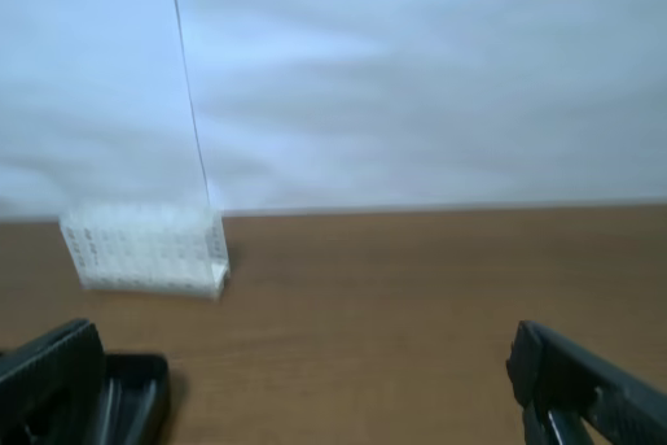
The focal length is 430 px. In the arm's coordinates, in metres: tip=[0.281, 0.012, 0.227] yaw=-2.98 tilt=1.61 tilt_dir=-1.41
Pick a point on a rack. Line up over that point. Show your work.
Rack: pixel (145, 252)
Where the gripper would land: below the picture
Error right in the picture ≈ -0.199 m
Error up in the picture ≈ 0.335 m
Picture right, in the arm's axes = (cos(yaw), sin(yaw)) = (cos(-2.98), sin(-2.98)) = (-0.987, -0.161)
Picture up, in the arm's axes = (-sin(yaw), cos(yaw)) = (0.161, -0.987)
Move = error right · picture right + error up · picture up = -0.199 · (-0.987, -0.161) + 0.335 · (0.161, -0.987) = (0.250, -0.299) m
New position = tip + move = (0.281, 0.012) + (0.250, -0.299) = (0.531, -0.287) m
Distance to move = √(0.250² + (-0.299)²) = 0.390 m
Lined up before the move (within 0.02 m)? 0.390 ≥ 0.02, so no
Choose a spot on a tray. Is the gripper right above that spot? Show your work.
Tray: pixel (140, 387)
Where the gripper would land: below the picture
Error right in the picture ≈ -0.161 m
Error up in the picture ≈ 0.186 m
Picture right, in the arm's axes = (cos(yaw), sin(yaw)) = (cos(-2.98), sin(-2.98)) = (-0.987, -0.161)
Picture up, in the arm's axes = (-sin(yaw), cos(yaw)) = (0.161, -0.987)
Move = error right · picture right + error up · picture up = -0.161 · (-0.987, -0.161) + 0.186 · (0.161, -0.987) = (0.189, -0.158) m
New position = tip + move = (0.281, 0.012) + (0.189, -0.158) = (0.470, -0.146) m
Distance to move = √(0.189² + (-0.158)²) = 0.246 m
Lined up (within 0.02 m)? 0.246 ≥ 0.02, so no
